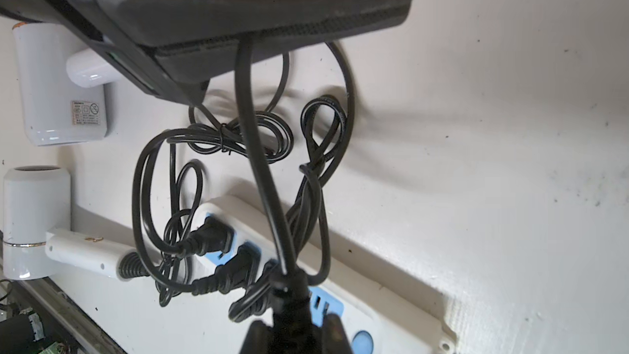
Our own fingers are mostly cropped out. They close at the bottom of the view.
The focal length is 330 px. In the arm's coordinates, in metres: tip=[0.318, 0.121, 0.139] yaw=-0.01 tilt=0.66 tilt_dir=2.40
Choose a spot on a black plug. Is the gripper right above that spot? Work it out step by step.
Black plug: at (291, 338)
Going straight down, the gripper lands at: (289, 340)
Gap right in the picture ≈ 0.003 m
Gap up in the picture ≈ 0.004 m
Picture right, in the arm's axes = (cos(yaw), sin(yaw)) = (cos(-0.01), sin(-0.01)) = (1.000, -0.010)
Picture up, in the arm's axes = (-sin(yaw), cos(yaw)) = (0.010, 1.000)
Move = gap right × picture right + gap up × picture up = 0.003 × (1.000, -0.010) + 0.004 × (0.010, 1.000) = (0.003, 0.004) m
New position = tip + move = (0.318, 0.121) + (0.003, 0.004) = (0.321, 0.125) m
Length of the move = √(0.003² + 0.004²) = 0.005 m
Lined up (within 0.02 m)? 0.005 < 0.02, so yes
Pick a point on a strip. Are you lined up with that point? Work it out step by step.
Strip: at (386, 353)
Going straight down, the gripper lands at: (289, 340)
Gap right in the picture ≈ 0.003 m
Gap up in the picture ≈ -0.059 m
Picture right, in the arm's axes = (cos(yaw), sin(yaw)) = (cos(-0.01), sin(-0.01)) = (1.000, -0.010)
Picture up, in the arm's axes = (-sin(yaw), cos(yaw)) = (0.010, 1.000)
Move = gap right × picture right + gap up × picture up = 0.003 × (1.000, -0.010) + (-0.059) × (0.010, 1.000) = (0.002, -0.059) m
New position = tip + move = (0.318, 0.121) + (0.002, -0.059) = (0.320, 0.062) m
Length of the move = √(0.002² + (-0.059)²) = 0.059 m
Lined up (within 0.02 m)? 0.059 ≥ 0.02, so no
